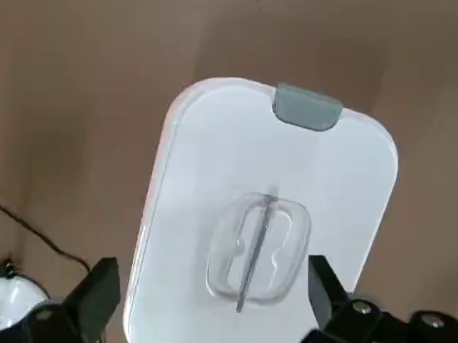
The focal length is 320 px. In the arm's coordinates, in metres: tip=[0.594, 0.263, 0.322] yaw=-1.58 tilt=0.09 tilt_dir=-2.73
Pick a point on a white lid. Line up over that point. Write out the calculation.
White lid: at (224, 152)
Going straight down, the gripper lands at: (219, 169)
Error right in the picture ~ 0.006 m
Error up in the picture ~ 0.017 m
Picture right, in the arm's axes = (cos(yaw), sin(yaw)) = (cos(-1.58), sin(-1.58)) = (-0.009, -1.000)
Picture up, in the arm's axes = (-sin(yaw), cos(yaw)) = (1.000, -0.009)
Move = error right * picture right + error up * picture up = 0.006 * (-0.009, -1.000) + 0.017 * (1.000, -0.009) = (0.017, -0.006) m
Target = tip + move = (0.594, 0.263) + (0.017, -0.006) = (0.611, 0.257) m
Length of the move = sqrt(0.017**2 + (-0.006)**2) = 0.018 m
Lined up before the move (within 0.02 m)? 0.018 < 0.02, so yes
